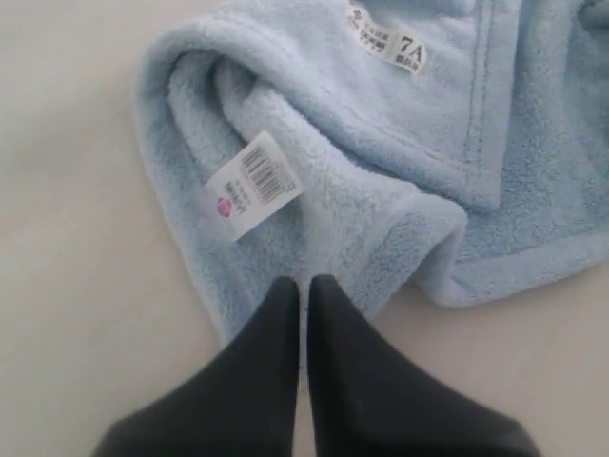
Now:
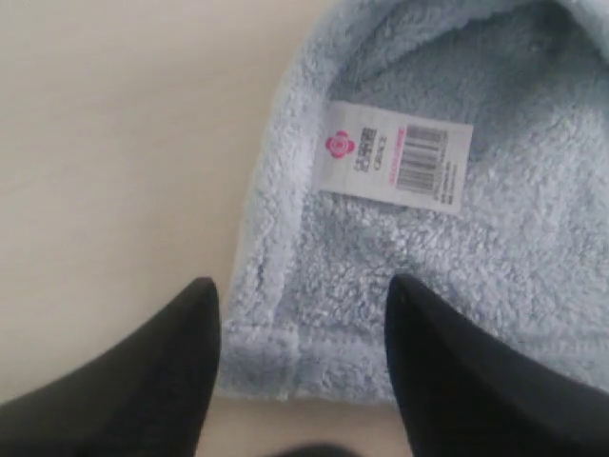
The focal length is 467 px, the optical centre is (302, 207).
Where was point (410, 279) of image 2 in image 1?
on the gripper
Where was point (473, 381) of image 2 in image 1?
on the gripper
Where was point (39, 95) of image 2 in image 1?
out of view
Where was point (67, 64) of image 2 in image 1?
out of view
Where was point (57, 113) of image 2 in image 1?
out of view
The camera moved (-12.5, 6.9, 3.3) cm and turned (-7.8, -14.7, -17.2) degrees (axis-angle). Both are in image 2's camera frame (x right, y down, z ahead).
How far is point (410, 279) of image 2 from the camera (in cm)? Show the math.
In image 1: it moves with the camera, so can't triangulate
Depth ≈ 11.5 cm
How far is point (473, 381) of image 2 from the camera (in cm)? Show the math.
In image 1: it moves with the camera, so can't triangulate
Depth ≈ 7.0 cm
